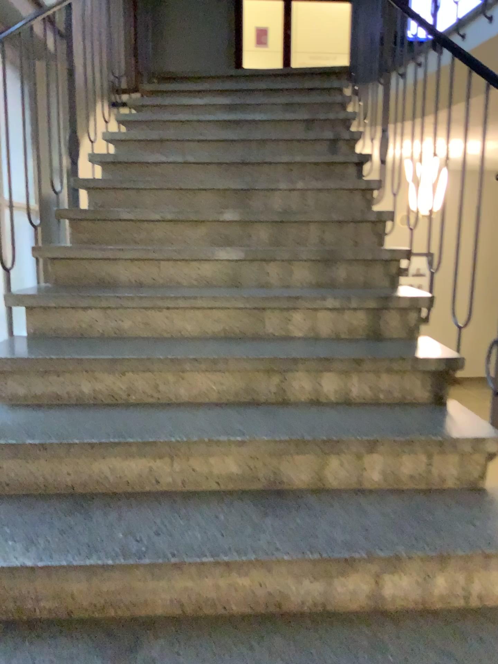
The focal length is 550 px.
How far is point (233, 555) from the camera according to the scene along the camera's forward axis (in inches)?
50.7

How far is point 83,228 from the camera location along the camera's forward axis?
263 cm

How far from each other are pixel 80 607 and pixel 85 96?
2.82 metres

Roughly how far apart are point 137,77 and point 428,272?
131 inches

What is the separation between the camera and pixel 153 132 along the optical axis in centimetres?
346

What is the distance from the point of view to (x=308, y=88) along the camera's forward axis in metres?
4.28

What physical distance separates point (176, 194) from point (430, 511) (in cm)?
202

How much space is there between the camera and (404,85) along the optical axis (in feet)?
8.21

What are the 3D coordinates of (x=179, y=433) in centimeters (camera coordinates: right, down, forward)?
(-20, 31, 155)

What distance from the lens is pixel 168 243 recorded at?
2.52 m

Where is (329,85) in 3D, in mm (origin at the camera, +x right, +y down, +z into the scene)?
(641, -1881, 4309)

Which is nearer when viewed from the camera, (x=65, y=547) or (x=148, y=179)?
(x=65, y=547)

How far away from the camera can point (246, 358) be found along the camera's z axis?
1.91m

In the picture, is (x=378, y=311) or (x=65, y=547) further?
(x=378, y=311)

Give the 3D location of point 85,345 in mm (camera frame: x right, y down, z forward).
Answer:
(-598, 75, 2018)

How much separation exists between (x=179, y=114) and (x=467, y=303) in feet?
8.65

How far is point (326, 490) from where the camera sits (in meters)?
1.59

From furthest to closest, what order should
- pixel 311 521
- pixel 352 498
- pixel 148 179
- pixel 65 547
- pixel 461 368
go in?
pixel 148 179
pixel 461 368
pixel 352 498
pixel 311 521
pixel 65 547

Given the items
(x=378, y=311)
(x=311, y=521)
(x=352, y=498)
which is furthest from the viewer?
(x=378, y=311)

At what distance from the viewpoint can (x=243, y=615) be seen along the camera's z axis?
4.30 feet

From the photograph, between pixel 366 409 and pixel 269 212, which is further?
pixel 269 212

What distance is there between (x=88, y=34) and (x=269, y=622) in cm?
313

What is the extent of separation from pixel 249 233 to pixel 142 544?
165 cm
